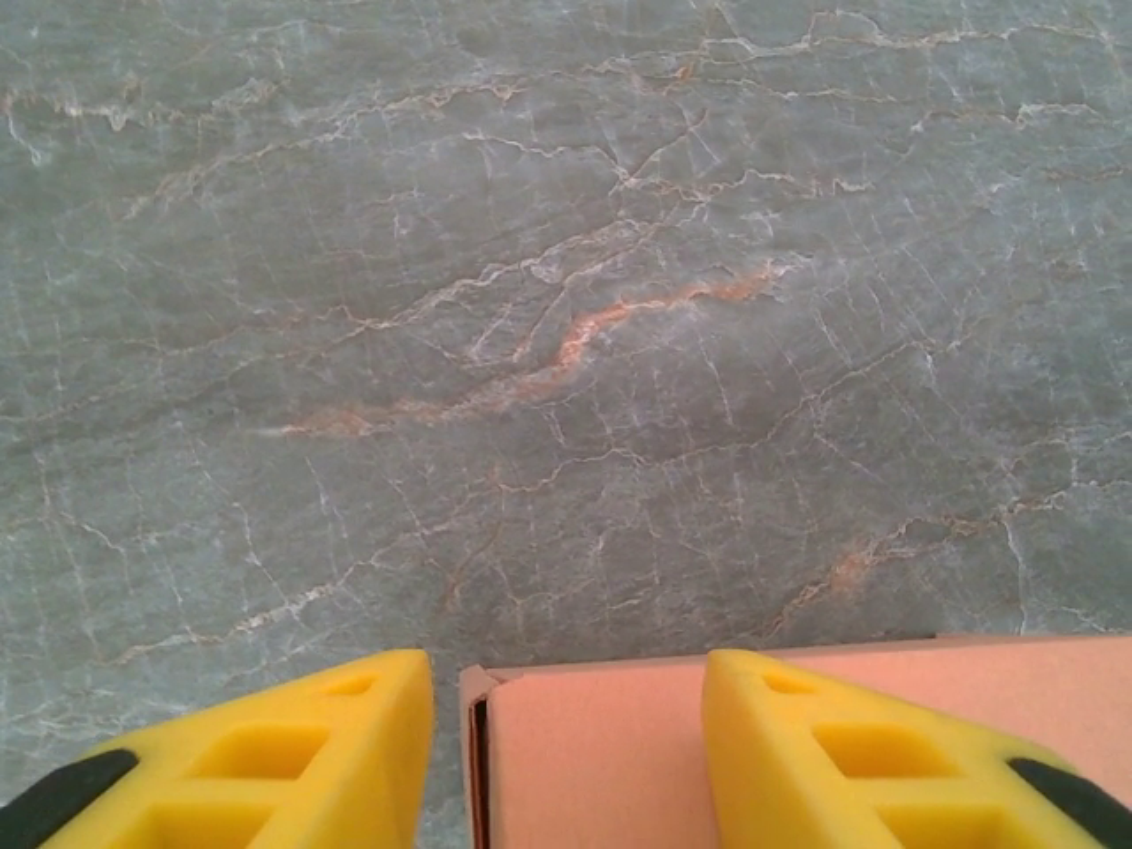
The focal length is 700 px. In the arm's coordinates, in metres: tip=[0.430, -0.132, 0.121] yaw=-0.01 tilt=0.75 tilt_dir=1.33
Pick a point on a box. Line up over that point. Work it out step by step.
Box: at (584, 752)
Going straight down, the gripper lands at: (553, 677)
Error right in the image ≈ 0.004 m
Error up in the image ≈ -0.010 m
Image right, in the arm's axes = (cos(yaw), sin(yaw)) = (cos(-0.01), sin(-0.01)) = (1.000, -0.010)
Image up, in the arm's axes = (-sin(yaw), cos(yaw)) = (0.010, 1.000)
Move = error right × image right + error up × image up = 0.004 × (1.000, -0.010) + (-0.010) × (0.010, 1.000) = (0.004, -0.010) m
Target = tip + move = (0.430, -0.132) + (0.004, -0.010) = (0.434, -0.142) m
Distance to move = √(0.004² + (-0.010)²) = 0.011 m
Already lined up (within 0.02 m)? 0.011 < 0.02, so yes
